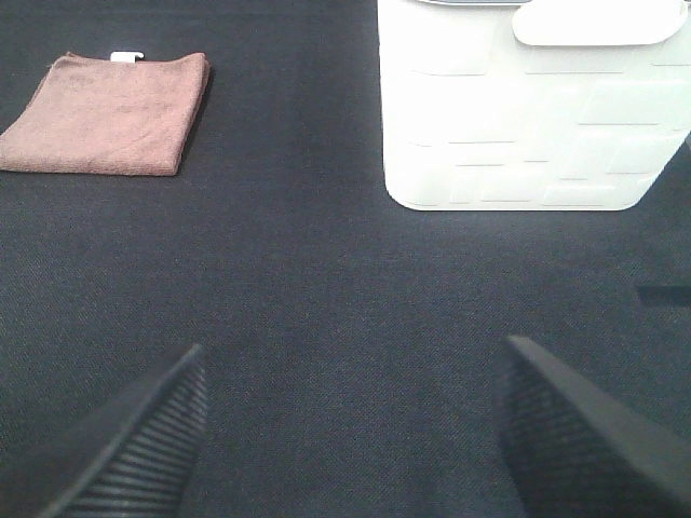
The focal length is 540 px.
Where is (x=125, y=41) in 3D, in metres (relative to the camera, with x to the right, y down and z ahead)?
(-0.248, -0.225, 0.615)

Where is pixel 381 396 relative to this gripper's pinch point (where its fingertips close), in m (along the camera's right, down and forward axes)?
(0.023, 0.072, 0.237)

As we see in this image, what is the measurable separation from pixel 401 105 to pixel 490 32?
0.255 feet

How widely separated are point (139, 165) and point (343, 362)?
25.9cm

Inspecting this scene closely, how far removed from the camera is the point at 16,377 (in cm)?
36.9

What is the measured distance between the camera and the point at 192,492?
32.3cm

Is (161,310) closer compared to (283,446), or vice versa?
(283,446)

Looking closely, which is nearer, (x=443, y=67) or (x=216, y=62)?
(x=443, y=67)

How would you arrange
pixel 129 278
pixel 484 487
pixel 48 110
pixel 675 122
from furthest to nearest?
1. pixel 48 110
2. pixel 129 278
3. pixel 675 122
4. pixel 484 487

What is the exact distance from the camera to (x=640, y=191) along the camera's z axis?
0.43 meters

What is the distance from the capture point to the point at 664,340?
1.247ft

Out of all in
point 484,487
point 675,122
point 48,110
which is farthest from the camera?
point 48,110

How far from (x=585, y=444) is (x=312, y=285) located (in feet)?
1.10

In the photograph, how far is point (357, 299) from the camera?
40.4 centimetres

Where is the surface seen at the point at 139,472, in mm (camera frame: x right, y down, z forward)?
(-32, 36, 84)

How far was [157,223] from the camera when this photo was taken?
1.485 feet

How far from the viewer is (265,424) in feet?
1.14

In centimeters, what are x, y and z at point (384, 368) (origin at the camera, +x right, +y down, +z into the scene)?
(2.7, 8.8, 37.0)

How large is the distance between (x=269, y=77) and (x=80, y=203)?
230mm

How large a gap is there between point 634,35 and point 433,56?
0.11 metres

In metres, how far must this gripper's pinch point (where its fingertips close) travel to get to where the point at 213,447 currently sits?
0.25

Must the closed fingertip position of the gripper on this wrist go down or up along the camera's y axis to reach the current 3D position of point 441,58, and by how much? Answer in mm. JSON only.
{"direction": "up", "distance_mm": 140}

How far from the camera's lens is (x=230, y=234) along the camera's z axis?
444 millimetres

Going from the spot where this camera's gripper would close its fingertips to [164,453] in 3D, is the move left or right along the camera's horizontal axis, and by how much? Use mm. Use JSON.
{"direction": "left", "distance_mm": 32}

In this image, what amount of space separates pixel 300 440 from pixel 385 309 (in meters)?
0.11

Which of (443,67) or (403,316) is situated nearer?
(443,67)

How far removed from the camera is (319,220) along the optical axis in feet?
1.48
